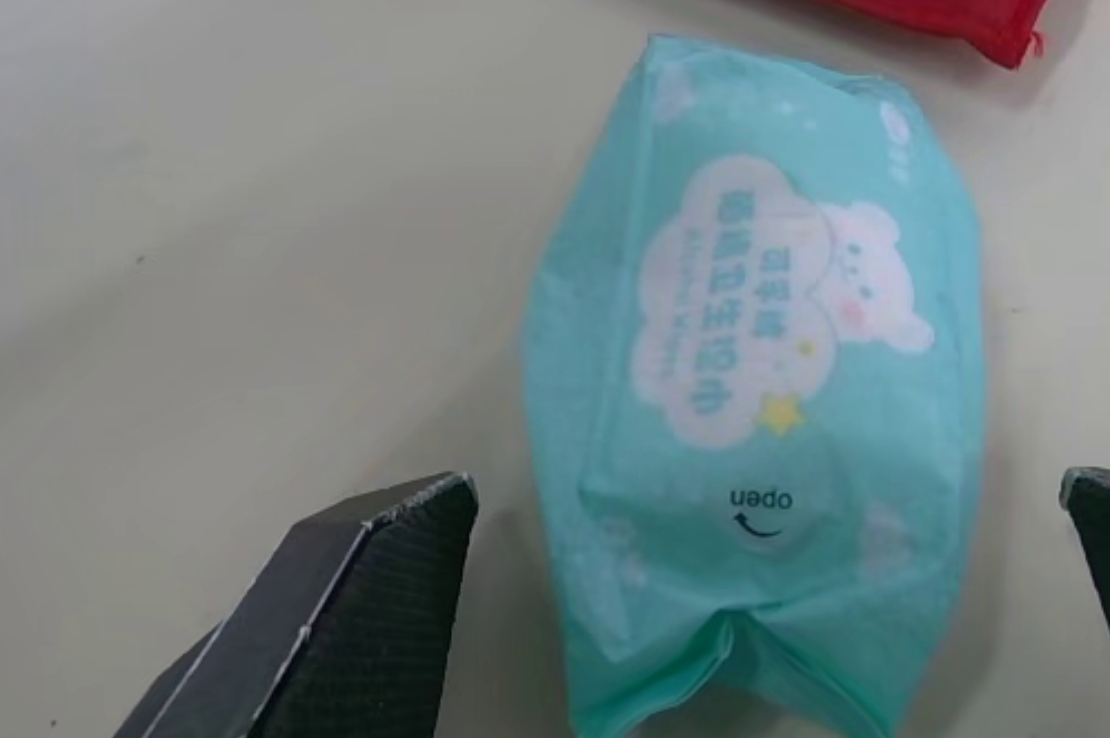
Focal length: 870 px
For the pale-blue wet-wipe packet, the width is 5.3 cm.
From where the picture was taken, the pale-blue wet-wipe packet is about 9.2 cm away.
